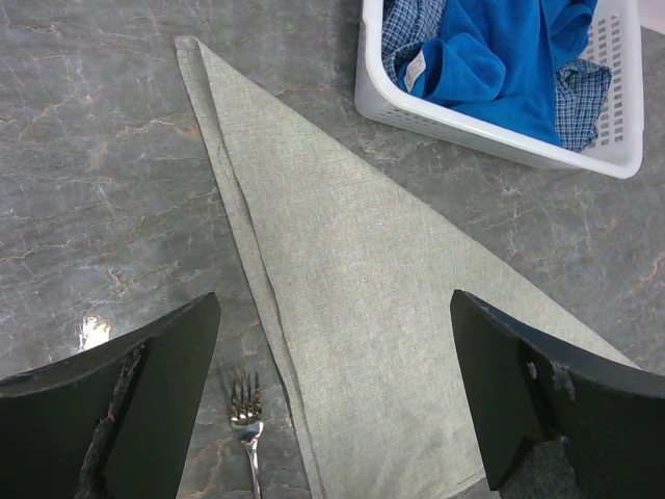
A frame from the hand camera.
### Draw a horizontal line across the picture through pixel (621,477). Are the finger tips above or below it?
above

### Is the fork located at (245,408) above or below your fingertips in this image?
below

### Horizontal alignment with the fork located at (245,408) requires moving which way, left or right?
left

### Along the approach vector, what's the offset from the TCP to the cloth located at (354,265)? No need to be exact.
7 inches

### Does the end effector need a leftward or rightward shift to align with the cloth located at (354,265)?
right

